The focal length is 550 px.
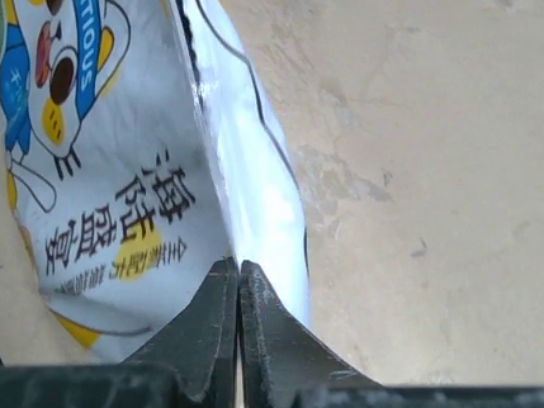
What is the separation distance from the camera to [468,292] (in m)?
0.48

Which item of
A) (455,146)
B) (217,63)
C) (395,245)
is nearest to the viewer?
(217,63)

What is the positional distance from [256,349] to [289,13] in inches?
19.54

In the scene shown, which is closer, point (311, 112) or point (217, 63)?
point (217, 63)

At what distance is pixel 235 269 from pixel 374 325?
0.34 metres

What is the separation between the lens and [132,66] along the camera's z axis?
20.5 cm

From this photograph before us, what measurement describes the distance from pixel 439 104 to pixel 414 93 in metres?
0.03

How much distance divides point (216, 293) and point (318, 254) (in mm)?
349

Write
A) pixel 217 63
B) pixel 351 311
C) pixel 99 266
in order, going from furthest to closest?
pixel 351 311, pixel 99 266, pixel 217 63

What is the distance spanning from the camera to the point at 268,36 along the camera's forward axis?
0.52 m

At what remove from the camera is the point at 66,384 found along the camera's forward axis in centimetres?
3.2

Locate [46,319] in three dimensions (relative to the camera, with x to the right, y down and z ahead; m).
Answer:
(-0.165, 0.085, 0.392)

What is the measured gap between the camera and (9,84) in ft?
0.94

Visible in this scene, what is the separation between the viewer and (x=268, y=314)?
0.10m

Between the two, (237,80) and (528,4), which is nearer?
(237,80)

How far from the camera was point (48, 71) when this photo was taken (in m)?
0.25

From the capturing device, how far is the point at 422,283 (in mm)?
473

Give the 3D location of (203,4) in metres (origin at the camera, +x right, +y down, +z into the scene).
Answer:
(-0.021, -0.060, 0.166)

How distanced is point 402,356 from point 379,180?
0.501 ft

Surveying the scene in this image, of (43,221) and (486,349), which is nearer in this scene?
(43,221)

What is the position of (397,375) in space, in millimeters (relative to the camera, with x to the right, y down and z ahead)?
(99, 137, 440)

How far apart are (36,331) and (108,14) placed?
0.858 feet

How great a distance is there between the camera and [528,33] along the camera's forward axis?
603 mm
